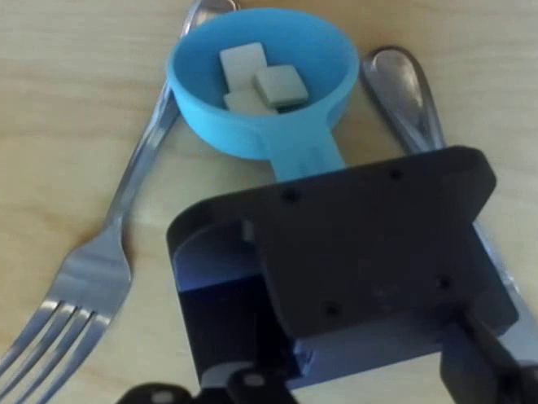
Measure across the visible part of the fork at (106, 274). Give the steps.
True size ≈ 2.6 cm
Endpoints: (71, 251), (128, 288)
Size in the image = √((128 − 71)² + (288 − 251)²) = 68 px
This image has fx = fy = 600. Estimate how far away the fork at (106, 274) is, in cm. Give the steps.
Distance from the camera = focal length × true size / size in the image = 600 × 2.6 / 68 = 22.9 cm
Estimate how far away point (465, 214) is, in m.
0.150
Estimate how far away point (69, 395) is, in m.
0.201
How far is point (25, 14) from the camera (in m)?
0.275
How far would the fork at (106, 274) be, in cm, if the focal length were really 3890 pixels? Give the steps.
Distance from the camera = focal length × true size / size in the image = 3890 × 2.6 / 68 = 148.7 cm
